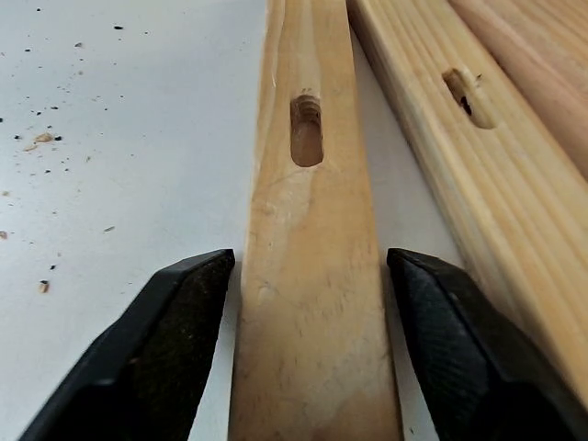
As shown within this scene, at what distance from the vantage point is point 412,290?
0.081 metres

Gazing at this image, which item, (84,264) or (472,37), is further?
(472,37)

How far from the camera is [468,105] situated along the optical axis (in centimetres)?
11.4

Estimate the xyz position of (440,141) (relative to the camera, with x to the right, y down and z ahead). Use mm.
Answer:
(50, -36, 103)

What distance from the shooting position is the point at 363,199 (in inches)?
3.50

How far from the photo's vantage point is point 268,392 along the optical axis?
67 mm

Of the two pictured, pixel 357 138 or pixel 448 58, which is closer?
pixel 357 138

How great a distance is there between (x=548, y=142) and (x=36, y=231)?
195mm

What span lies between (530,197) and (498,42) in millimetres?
99

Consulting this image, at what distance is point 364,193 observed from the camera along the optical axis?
0.295ft

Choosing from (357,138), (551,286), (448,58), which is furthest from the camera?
(448,58)

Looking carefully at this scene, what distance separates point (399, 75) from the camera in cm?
12.3

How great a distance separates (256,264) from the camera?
0.082m

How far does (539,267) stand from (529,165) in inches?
1.47

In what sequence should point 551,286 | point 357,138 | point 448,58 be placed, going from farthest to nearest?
point 448,58
point 357,138
point 551,286

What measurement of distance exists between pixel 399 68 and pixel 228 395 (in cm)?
14.8

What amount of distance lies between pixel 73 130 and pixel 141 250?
0.074 meters

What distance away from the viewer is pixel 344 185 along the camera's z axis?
91 millimetres

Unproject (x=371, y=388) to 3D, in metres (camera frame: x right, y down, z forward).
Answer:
(0.016, 0.036, 0.067)

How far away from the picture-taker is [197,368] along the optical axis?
0.250 ft

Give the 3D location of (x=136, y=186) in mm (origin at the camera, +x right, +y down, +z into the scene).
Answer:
(-71, -22, 118)

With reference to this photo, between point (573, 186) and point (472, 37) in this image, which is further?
point (472, 37)

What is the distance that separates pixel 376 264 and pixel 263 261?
0.033m
